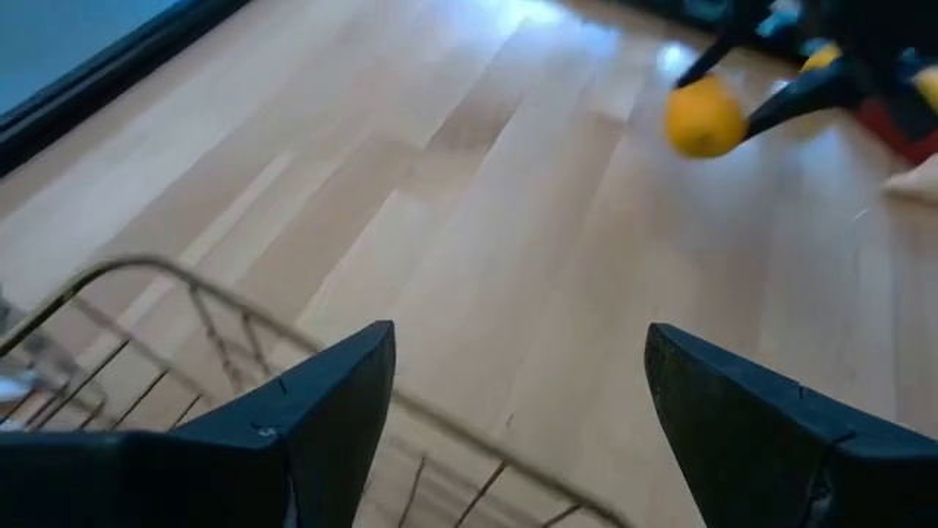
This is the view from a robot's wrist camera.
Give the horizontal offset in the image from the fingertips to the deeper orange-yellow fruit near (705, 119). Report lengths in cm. 14.8 cm to the right
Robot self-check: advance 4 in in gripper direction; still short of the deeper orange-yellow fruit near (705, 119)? Yes
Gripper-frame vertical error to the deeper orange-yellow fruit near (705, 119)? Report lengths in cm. 4.1 cm up
